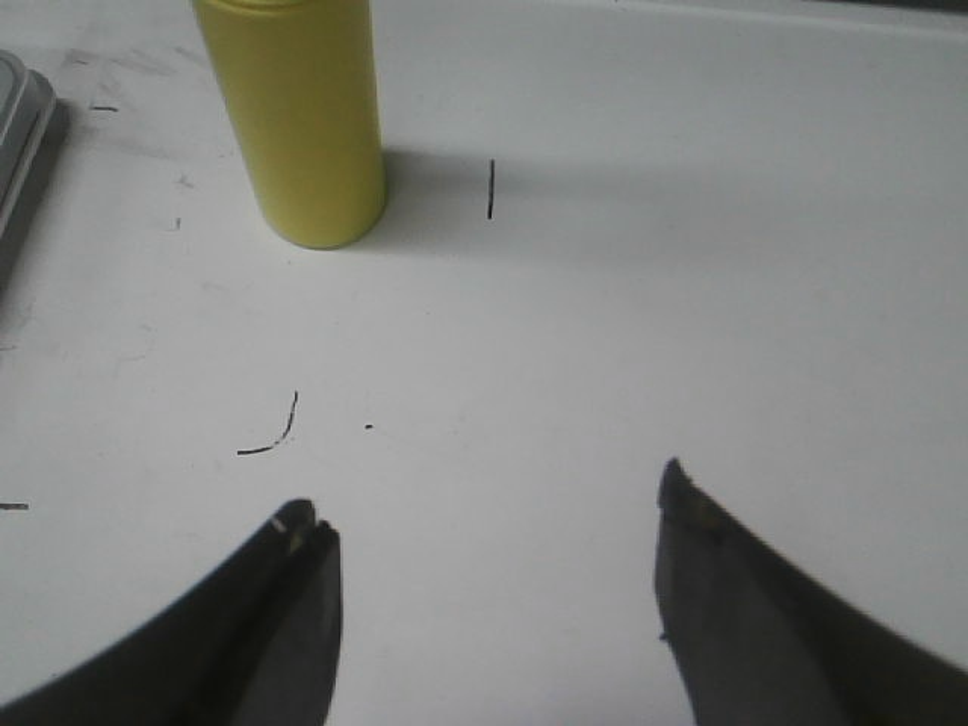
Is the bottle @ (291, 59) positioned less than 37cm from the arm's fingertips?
Yes.
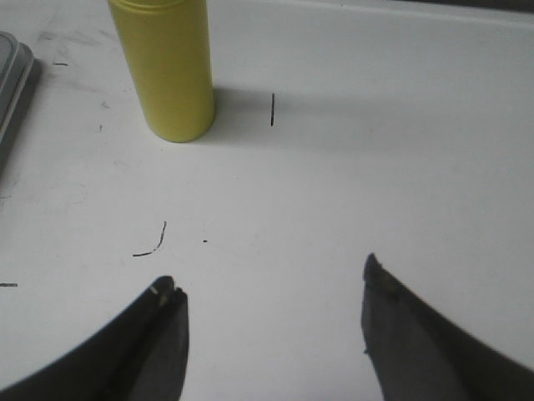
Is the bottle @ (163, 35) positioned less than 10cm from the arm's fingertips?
No.
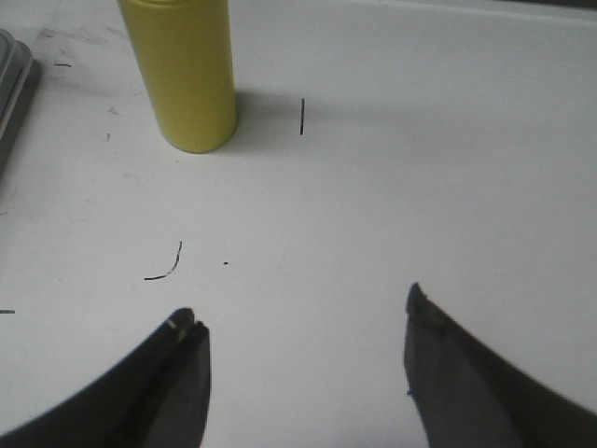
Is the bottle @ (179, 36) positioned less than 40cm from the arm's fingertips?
Yes.
